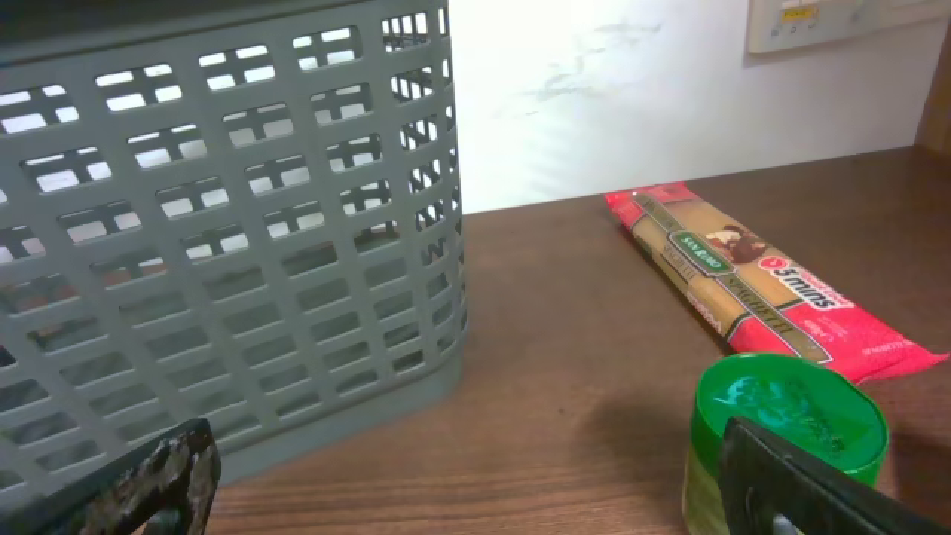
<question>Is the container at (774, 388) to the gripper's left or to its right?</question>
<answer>right</answer>
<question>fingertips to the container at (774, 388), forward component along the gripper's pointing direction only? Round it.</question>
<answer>roughly 0.09 m</answer>
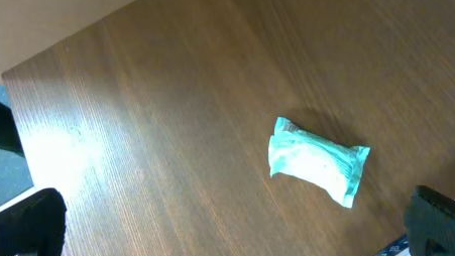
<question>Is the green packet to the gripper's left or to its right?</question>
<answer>right</answer>
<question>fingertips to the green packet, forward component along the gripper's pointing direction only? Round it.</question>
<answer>roughly 0.24 m</answer>
